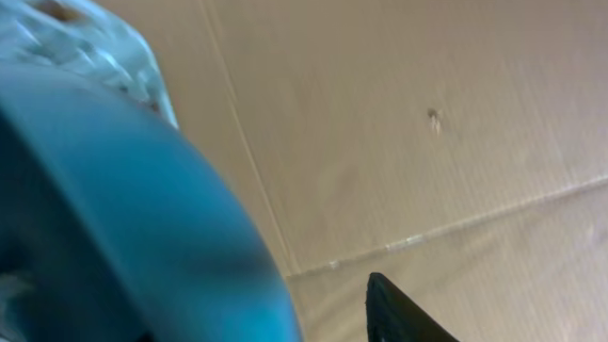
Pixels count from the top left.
Q1. Give an estimate of the distance between the surface at 195,81 and the surface at 537,189. (Unit: centimeters) Just the number.
A1. 37.3

Q2. What's the distance from my viewpoint to the surface at 512,275 in centimeters? Just the number.
A2. 35.1

Q3. Compute the norm of the vector from the surface at 348,13 to the surface at 210,68. (Unit: centimeters) Just the number.
A3. 16.1

Q4. Measure the straight-line distance from the surface at 512,275 to the surface at 22,42. (Unit: centimeters) Just the number.
A4. 47.0

Q5. which one is more distant the surface at 348,13 or the surface at 22,42
A5. surface at 348,13

Q6. camera to the surface at 195,81 distance pls
(Unit: centimeters) Just the number.
A6. 39.3

Q7. How far does the camera sit from the surface at 537,189 in centimeters? Just the number.
A7. 34.3

